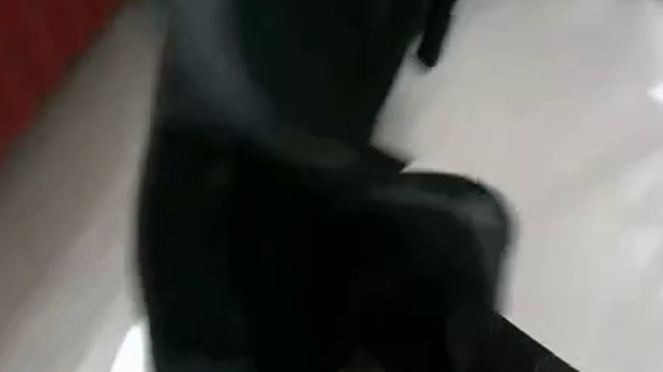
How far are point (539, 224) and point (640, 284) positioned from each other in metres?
0.108

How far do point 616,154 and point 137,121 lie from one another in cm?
41.8

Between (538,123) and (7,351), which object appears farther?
(538,123)

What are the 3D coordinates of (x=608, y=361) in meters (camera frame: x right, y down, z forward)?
(0.224, 0.142, 0.397)

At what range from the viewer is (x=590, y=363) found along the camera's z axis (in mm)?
394

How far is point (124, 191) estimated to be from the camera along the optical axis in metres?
0.377

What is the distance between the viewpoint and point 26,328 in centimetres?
33.3

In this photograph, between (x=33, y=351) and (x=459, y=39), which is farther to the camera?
(x=459, y=39)

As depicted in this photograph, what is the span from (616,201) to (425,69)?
213 mm

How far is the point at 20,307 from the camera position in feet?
1.107

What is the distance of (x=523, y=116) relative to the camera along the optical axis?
0.473 m

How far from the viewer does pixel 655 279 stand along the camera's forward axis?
437mm

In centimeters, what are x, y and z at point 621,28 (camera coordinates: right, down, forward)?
(31.0, -16.9, 54.4)

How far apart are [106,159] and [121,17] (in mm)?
116

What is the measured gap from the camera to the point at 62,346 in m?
0.333

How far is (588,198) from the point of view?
0.455 metres

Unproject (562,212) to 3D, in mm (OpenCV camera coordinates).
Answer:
(203, 23, 443)

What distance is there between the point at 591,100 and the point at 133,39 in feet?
1.346

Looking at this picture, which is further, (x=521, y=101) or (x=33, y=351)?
(x=521, y=101)

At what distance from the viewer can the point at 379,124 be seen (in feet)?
1.432
